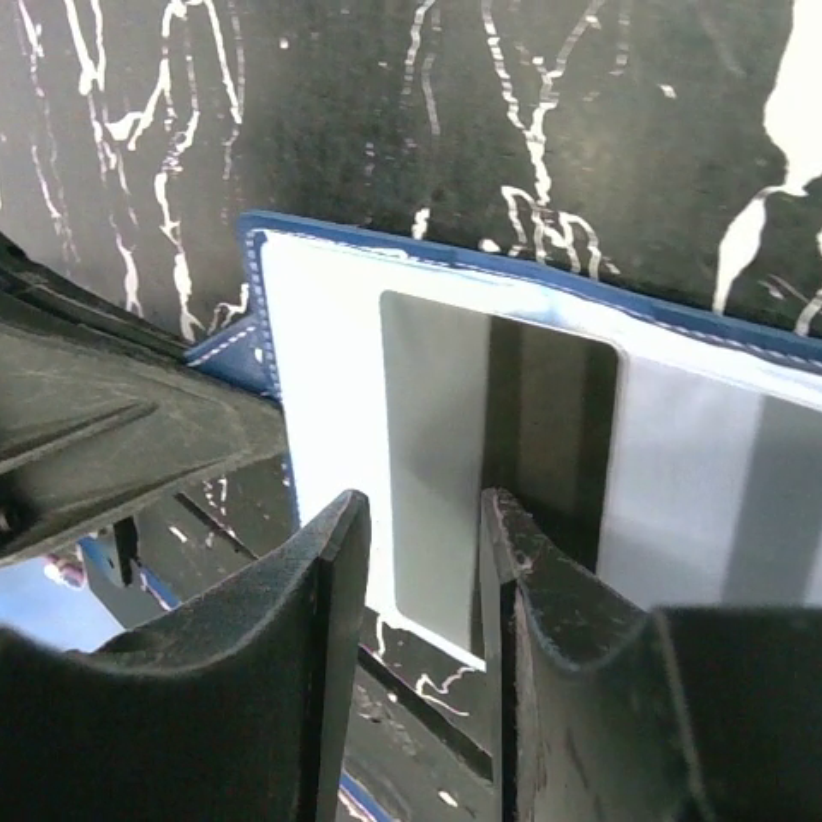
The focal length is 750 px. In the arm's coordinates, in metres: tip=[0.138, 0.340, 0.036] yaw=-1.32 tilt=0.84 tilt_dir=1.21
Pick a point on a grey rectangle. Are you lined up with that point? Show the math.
Grey rectangle: at (798, 449)
Where the gripper would land if lowered straight down: (476, 475)
Error right in the picture ≈ 0.062 m
Error up in the picture ≈ 0.025 m
Picture right, in the arm's axes = (cos(yaw), sin(yaw)) = (cos(-1.32), sin(-1.32)) = (0.248, -0.969)
Picture up, in the arm's axes = (-sin(yaw), cos(yaw)) = (0.969, 0.248)
Move = error right × picture right + error up × picture up = 0.062 × (0.248, -0.969) + 0.025 × (0.969, 0.248) = (0.040, -0.054) m
New position = tip + move = (0.138, 0.340) + (0.040, -0.054) = (0.178, 0.286) m
Distance to move = √(0.040² + (-0.054)²) = 0.067 m
Lined up (within 0.02 m)? 0.067 ≥ 0.02, so no
